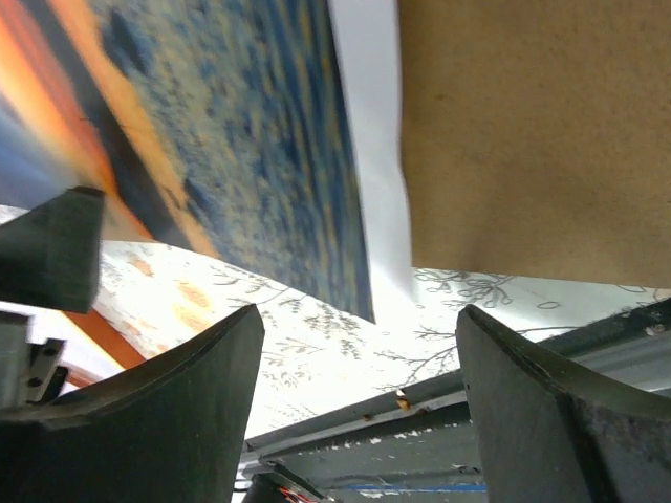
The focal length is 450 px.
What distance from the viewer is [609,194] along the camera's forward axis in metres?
0.10

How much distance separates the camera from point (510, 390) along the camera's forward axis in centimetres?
9.1

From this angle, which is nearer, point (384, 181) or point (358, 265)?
point (384, 181)

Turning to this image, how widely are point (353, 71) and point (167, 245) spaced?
159 mm

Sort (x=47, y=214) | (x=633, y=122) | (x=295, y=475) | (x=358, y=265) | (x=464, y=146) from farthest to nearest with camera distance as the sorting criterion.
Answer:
(x=295, y=475) → (x=47, y=214) → (x=358, y=265) → (x=464, y=146) → (x=633, y=122)

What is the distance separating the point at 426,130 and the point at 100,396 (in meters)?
0.09

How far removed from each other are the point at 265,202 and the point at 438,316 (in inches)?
2.99

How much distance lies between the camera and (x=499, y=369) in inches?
3.85

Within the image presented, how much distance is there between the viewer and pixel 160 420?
0.07 metres

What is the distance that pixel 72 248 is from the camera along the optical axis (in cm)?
22.4

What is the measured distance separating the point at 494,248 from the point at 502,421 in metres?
0.05

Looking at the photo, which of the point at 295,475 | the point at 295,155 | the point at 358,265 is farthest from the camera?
the point at 295,475

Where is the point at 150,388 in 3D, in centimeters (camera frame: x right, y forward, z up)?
(-3.2, 8.0, -2.4)

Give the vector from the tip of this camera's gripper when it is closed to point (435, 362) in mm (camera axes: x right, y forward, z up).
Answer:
(36, 46, -28)

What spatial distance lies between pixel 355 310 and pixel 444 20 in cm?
11.9

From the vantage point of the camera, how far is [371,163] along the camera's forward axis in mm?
122

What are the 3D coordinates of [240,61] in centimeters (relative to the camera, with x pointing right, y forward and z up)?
(-2.4, 11.8, 4.9)

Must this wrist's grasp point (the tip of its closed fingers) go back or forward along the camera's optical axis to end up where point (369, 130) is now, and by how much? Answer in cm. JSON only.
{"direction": "back", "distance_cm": 3.5}

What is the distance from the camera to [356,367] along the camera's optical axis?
23.6 centimetres

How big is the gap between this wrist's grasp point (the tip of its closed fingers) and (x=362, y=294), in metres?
0.02

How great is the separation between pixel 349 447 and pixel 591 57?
12.85 inches

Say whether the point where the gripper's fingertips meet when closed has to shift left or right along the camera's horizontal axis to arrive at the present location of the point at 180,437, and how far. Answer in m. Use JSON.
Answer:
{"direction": "left", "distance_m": 0.035}

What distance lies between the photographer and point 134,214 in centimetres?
21.4

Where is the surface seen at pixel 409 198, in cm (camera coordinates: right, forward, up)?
(2.1, 12.7, 1.5)

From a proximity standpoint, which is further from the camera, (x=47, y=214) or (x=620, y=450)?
(x=47, y=214)

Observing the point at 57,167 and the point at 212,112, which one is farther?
the point at 57,167

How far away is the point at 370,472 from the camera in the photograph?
0.37 m
